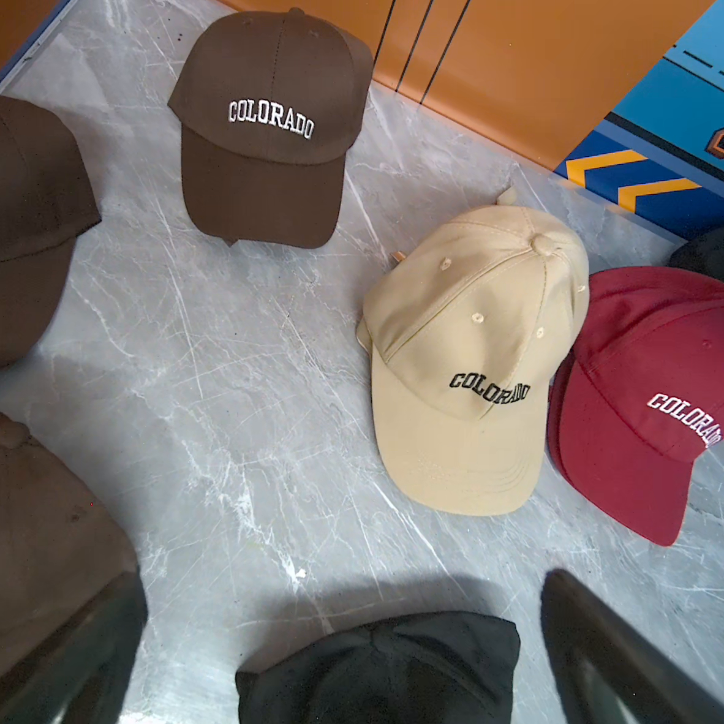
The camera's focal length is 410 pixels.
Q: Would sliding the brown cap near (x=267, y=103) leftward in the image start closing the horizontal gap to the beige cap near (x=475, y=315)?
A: no
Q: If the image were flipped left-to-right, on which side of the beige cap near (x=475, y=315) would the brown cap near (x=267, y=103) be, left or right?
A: right
